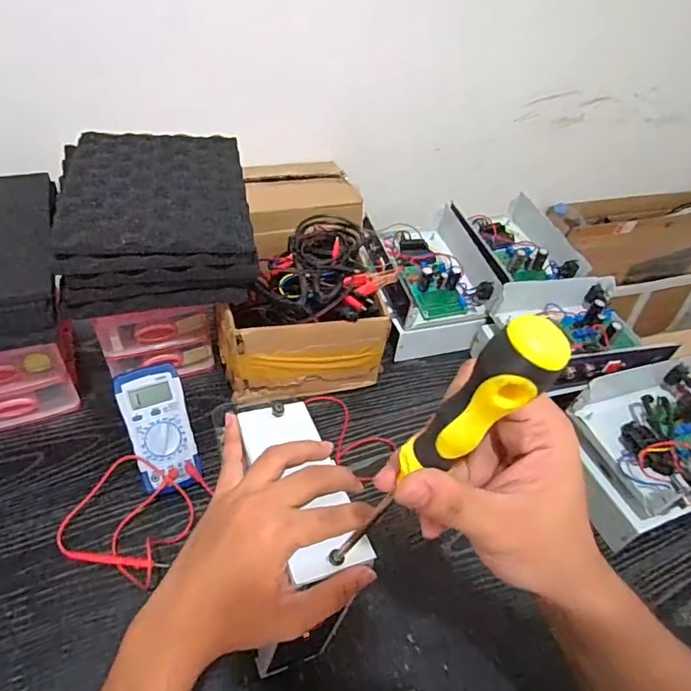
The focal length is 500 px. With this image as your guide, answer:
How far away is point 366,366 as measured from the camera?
67.3cm

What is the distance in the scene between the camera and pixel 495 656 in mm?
492

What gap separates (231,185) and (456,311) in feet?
1.166

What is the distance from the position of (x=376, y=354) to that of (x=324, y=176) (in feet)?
2.069

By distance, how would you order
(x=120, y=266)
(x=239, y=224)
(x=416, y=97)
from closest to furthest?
(x=120, y=266) < (x=239, y=224) < (x=416, y=97)

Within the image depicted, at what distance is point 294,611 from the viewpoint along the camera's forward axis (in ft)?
1.036

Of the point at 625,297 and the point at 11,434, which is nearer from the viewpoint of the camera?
the point at 11,434

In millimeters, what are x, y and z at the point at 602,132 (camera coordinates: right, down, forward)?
(866, -718, 1698)

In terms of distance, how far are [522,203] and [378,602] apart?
68.7cm

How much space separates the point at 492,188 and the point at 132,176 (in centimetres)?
87.8

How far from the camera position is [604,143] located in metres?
1.737

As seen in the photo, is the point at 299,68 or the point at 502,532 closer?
the point at 502,532

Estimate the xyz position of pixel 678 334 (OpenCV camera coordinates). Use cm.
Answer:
(64.1, -2.1, 96.9)

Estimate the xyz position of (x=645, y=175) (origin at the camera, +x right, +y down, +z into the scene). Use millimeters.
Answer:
(1042, -591, 1749)

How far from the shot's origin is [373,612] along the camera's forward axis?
20.04 inches

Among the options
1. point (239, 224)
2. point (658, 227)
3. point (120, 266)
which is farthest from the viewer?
point (658, 227)

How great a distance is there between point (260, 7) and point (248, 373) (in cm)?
103.7

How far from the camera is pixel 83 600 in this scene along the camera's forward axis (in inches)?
19.36

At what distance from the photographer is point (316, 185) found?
43.37 inches

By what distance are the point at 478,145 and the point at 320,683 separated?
116.1cm

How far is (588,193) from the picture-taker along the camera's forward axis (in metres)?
1.913

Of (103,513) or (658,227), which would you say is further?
(658,227)

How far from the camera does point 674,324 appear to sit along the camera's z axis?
6.784 ft
